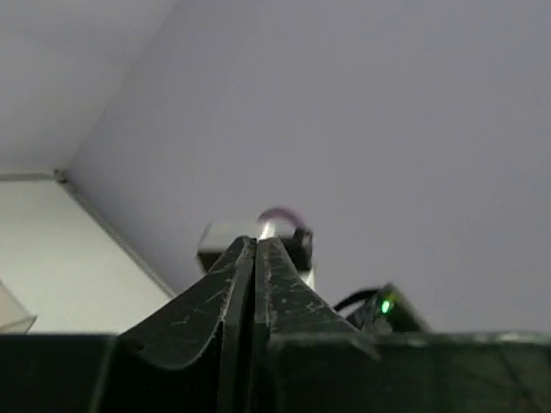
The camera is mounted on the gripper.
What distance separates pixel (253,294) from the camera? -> approx. 105 mm
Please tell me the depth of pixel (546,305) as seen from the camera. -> approx. 739 mm
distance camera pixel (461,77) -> approx. 757 mm
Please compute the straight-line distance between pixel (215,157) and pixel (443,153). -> approx. 374 mm
